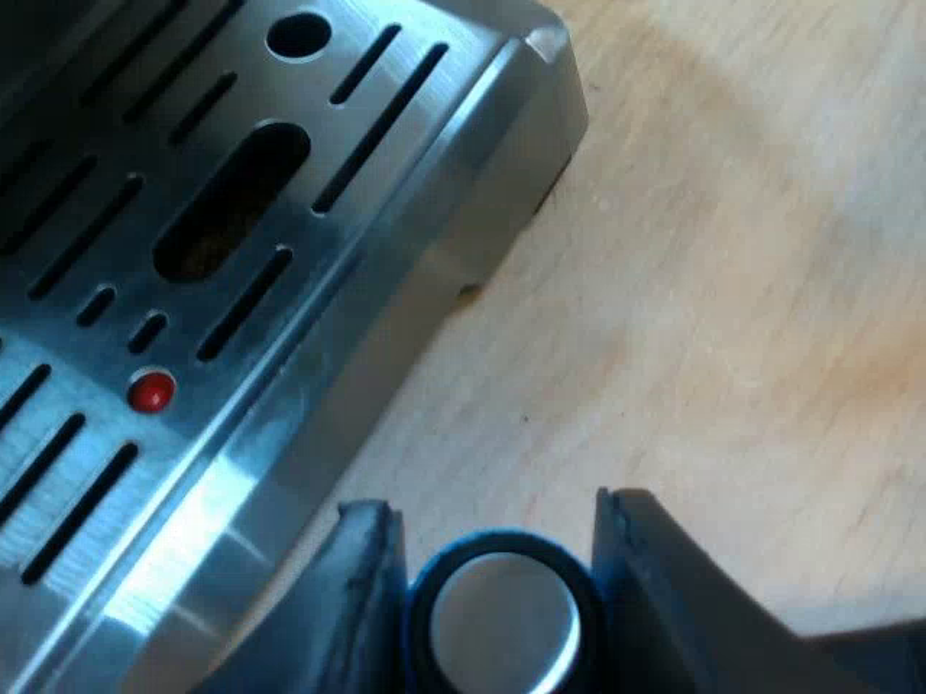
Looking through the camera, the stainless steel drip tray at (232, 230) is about 23.2 cm away.
